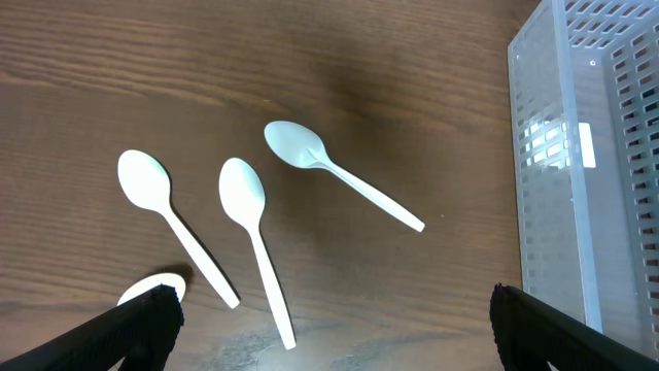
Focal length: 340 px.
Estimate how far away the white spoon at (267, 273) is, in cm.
29.0
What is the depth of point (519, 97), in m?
0.31
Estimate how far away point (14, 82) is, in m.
0.30
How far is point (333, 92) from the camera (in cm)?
32.0
